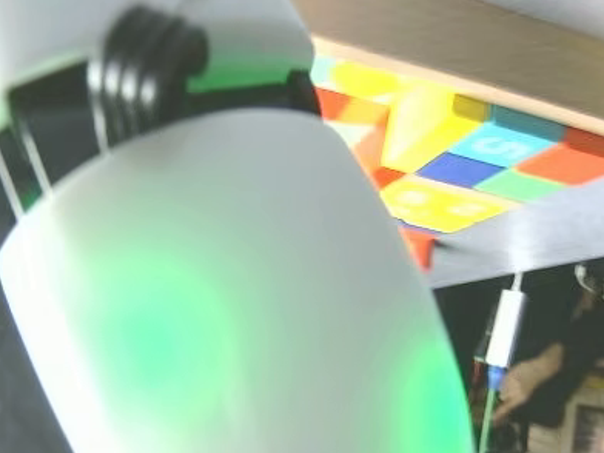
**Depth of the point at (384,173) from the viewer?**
That's 9.8 inches.

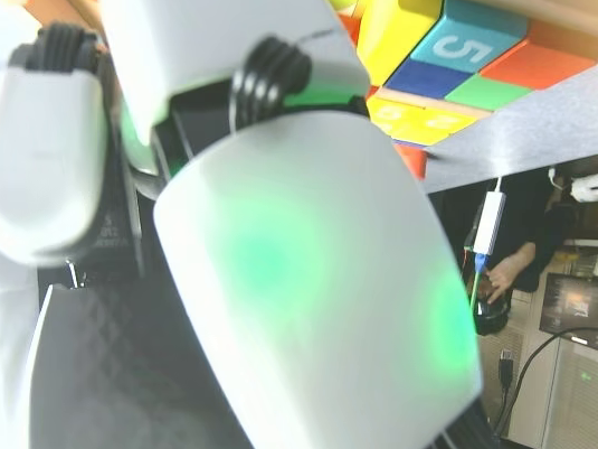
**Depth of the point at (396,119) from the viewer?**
That's 8.3 inches.

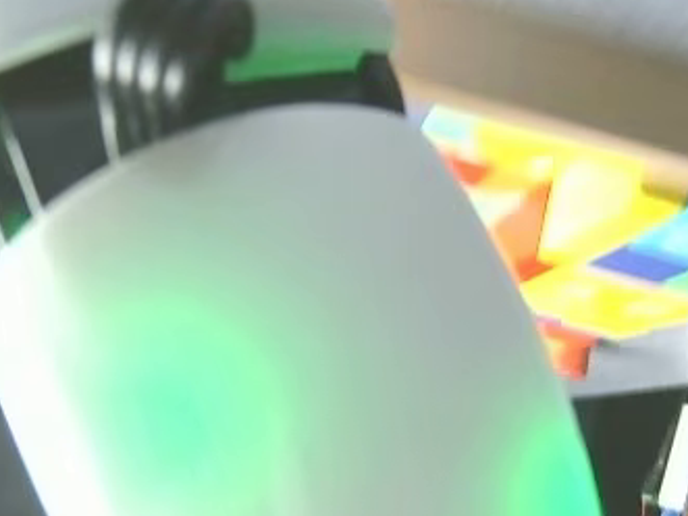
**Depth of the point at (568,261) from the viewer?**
That's 9.3 inches.

